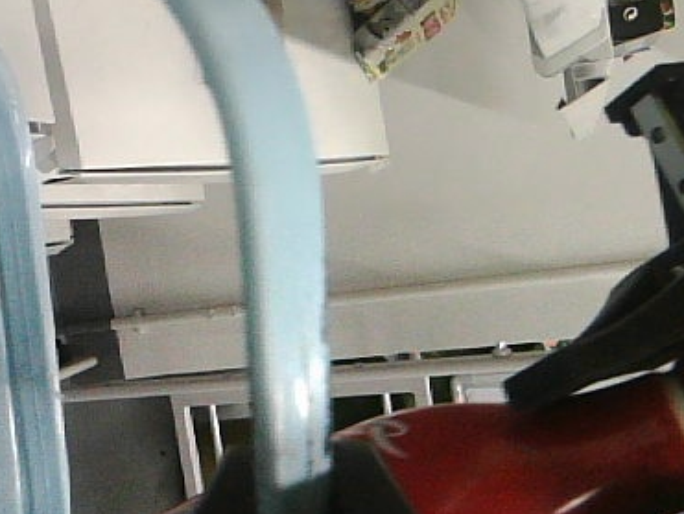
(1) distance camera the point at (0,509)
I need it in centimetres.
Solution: 30.3
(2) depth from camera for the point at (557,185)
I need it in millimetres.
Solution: 1393
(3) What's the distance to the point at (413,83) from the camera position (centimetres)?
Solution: 142.4
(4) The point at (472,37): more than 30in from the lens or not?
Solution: Yep.
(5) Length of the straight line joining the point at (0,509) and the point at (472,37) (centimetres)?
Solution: 120.6
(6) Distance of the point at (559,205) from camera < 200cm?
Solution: Yep.
